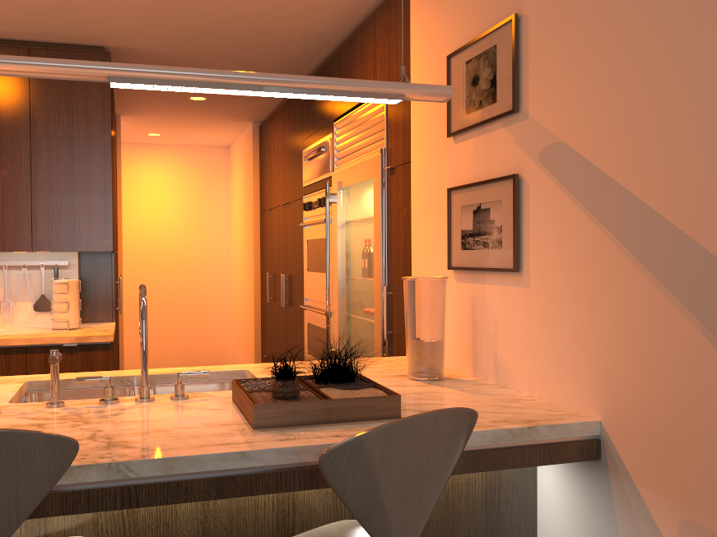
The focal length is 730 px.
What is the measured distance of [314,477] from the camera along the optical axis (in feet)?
5.36

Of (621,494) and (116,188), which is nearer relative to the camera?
(621,494)

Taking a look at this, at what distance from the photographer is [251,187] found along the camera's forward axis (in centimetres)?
689

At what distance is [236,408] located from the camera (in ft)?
6.67

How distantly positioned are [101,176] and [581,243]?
3205 mm

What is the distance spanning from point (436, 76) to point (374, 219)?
3.12 feet

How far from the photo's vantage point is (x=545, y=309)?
2.11 m

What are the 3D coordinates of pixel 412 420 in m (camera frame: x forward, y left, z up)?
(1.32, -0.10, -0.28)

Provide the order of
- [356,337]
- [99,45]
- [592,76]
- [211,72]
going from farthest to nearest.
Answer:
1. [99,45]
2. [356,337]
3. [211,72]
4. [592,76]

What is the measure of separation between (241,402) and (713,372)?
45.3 inches

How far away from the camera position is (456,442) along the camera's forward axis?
1.45m

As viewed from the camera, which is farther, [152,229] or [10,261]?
[152,229]

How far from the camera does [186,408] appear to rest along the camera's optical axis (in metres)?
2.04

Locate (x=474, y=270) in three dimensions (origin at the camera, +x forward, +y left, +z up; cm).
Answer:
(253, -40, -1)

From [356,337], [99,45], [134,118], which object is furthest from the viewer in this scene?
[134,118]

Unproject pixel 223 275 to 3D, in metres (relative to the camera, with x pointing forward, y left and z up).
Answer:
(8.33, 1.54, -0.08)

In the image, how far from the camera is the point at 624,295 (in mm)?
1770

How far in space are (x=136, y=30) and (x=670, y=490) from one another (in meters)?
3.57

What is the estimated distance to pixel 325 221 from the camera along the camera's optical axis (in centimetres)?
428

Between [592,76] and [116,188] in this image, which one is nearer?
[592,76]

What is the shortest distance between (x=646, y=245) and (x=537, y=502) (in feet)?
2.92

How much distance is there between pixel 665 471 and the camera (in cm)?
164

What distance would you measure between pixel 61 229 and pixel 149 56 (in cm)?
122
